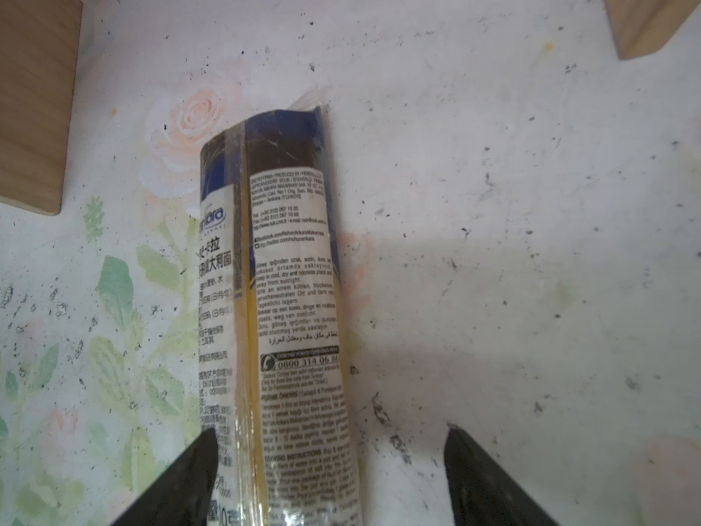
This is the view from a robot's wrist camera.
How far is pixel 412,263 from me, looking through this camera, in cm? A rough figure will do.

about 15cm

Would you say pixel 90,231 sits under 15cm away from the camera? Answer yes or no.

no

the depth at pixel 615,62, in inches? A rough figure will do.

about 6in

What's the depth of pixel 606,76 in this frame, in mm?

about 147mm

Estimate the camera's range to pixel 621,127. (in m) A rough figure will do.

about 0.14m

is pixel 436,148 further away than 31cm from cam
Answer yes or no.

no

